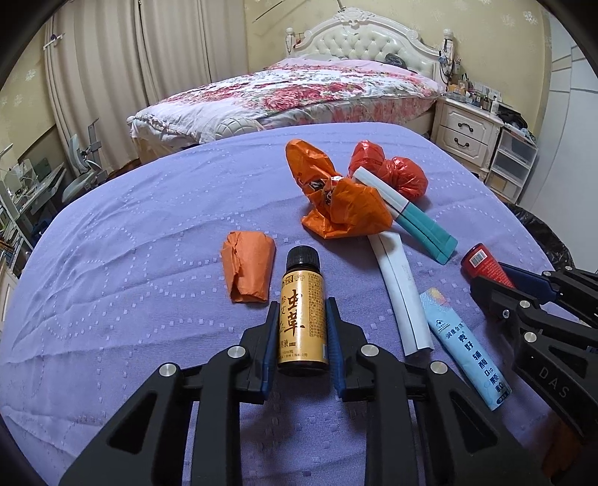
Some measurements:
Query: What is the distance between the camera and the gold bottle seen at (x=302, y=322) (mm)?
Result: ~99 millimetres
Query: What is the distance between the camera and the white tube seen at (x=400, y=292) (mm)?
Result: ~120 millimetres
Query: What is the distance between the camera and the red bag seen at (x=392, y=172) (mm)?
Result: ~177 millimetres
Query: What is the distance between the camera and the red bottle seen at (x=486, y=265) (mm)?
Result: ~116 millimetres
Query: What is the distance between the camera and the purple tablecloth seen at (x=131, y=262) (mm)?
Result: ~162 millimetres
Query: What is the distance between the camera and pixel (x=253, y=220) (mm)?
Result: ~185 millimetres
